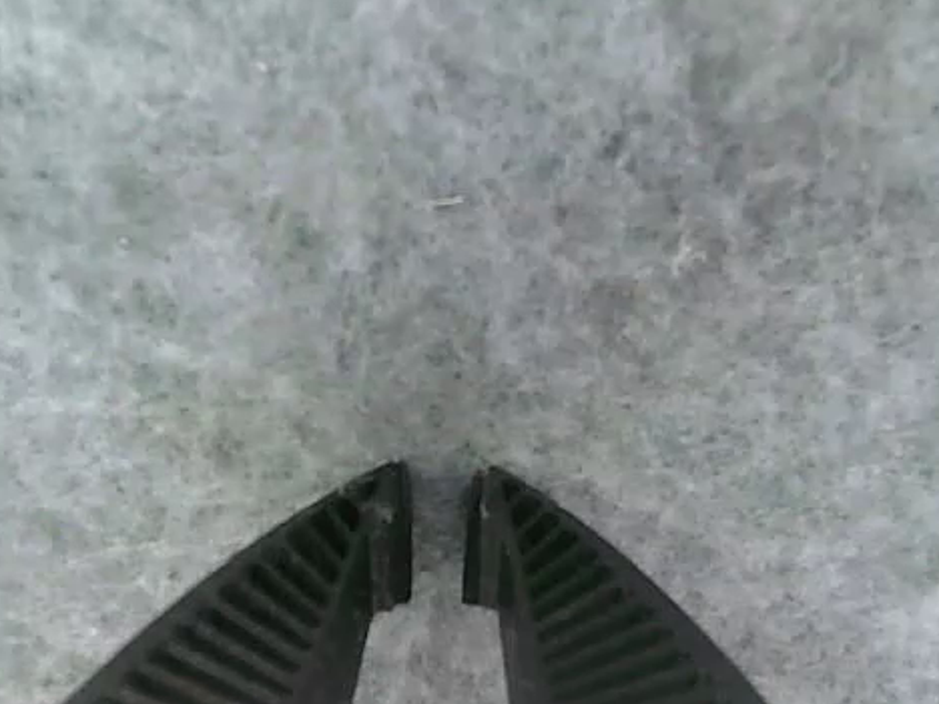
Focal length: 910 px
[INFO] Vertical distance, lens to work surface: 115 mm
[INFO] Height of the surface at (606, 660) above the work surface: 35 mm
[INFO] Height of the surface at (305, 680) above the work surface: 38 mm
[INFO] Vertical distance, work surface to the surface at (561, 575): 21 mm
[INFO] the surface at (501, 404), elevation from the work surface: 0 mm
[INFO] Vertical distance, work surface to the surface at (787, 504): 0 mm
